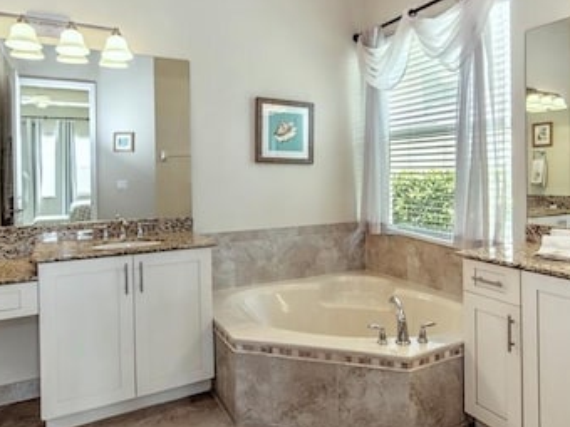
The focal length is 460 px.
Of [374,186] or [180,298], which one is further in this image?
[374,186]

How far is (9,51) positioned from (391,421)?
2.76 metres

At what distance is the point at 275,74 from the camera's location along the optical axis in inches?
129

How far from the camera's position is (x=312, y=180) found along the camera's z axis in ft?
11.4

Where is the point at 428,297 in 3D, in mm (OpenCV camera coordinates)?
(915, 521, 2869)

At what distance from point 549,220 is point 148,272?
6.92 ft

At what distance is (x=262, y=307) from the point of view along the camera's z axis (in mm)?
3114

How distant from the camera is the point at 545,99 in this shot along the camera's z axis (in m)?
2.23

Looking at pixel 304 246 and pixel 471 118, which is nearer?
pixel 471 118

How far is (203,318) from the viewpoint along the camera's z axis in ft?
8.83

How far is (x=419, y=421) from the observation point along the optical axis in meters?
2.11

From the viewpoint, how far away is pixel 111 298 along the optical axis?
2.47m

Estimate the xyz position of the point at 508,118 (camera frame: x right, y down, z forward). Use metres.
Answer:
(1.26, -0.53, 2.42)

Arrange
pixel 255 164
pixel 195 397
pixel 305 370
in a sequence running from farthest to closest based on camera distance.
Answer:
pixel 255 164 > pixel 195 397 > pixel 305 370

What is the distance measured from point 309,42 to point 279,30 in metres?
0.25

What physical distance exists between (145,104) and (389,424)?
2.28 m

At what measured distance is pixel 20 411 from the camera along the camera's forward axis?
107 inches

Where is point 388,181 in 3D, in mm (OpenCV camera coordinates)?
(791, -247, 3400)

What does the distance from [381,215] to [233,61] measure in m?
1.54

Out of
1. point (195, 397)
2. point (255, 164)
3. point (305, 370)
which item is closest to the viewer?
point (305, 370)

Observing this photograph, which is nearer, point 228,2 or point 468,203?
point 468,203

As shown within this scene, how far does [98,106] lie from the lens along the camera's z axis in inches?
113

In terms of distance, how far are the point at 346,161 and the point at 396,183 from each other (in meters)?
0.45
